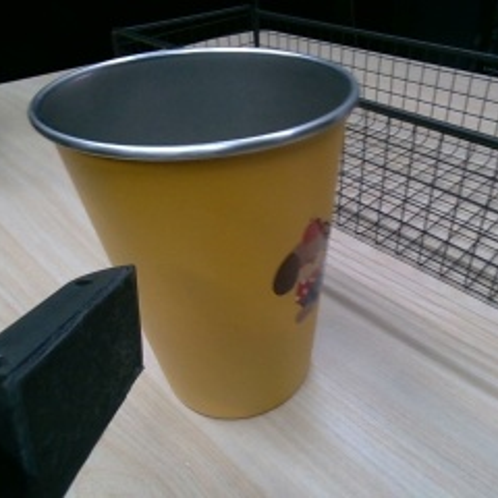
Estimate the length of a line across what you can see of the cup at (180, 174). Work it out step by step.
Actual size ≈ 10.4 cm
Edge pixels: (150, 346), (203, 48)
Apparent size = √((203 - 150)² + (346 - 48)²) = 303 px
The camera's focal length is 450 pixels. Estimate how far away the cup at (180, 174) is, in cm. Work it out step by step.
Depth = focal length · actual size / apparent size = 450 · 10.4 / 303 = 15.4 cm
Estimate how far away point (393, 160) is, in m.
0.335
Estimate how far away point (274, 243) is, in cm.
11.7
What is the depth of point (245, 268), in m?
0.117
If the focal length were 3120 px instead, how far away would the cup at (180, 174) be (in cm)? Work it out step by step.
Depth = focal length · actual size / apparent size = 3120 · 10.4 / 303 = 107.1 cm
